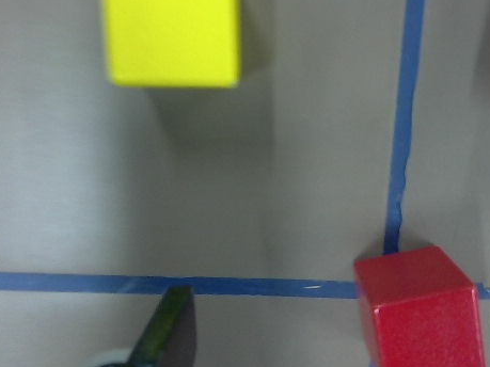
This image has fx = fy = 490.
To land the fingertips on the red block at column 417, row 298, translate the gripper 3.8cm to the right, 3.1cm down and 5.8cm forward.
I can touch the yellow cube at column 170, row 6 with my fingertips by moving 6.5cm to the left, 9.6cm up and 4.4cm forward.
